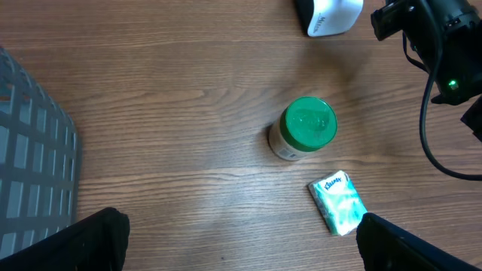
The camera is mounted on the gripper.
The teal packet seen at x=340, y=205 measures 5.6 centimeters across.
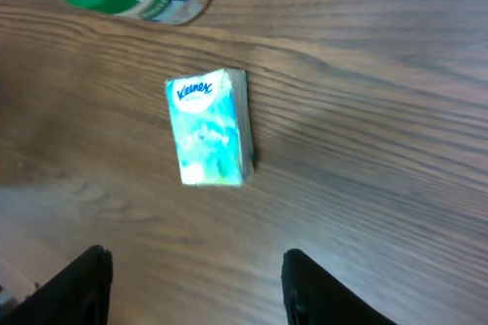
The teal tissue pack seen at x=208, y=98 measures 5.2 centimeters across.
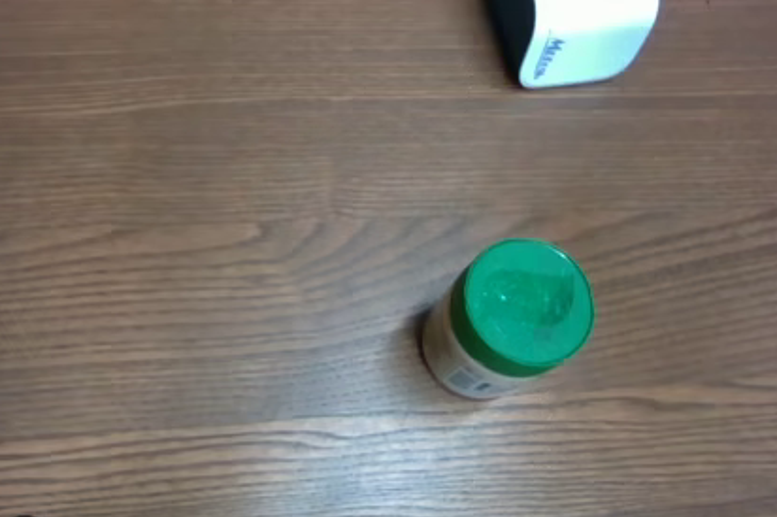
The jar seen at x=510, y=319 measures 6.0 centimeters across.
